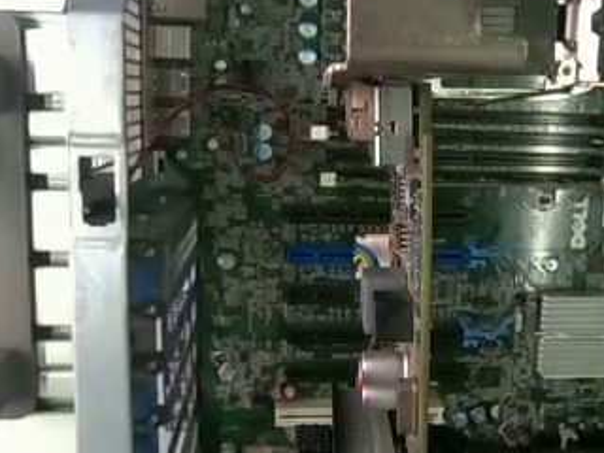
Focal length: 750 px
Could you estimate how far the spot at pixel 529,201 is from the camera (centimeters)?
37.0 centimetres

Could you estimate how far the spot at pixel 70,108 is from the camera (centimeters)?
21.0 centimetres

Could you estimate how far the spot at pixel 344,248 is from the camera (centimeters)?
37.0 centimetres

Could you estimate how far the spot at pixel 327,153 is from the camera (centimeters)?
35.6 centimetres

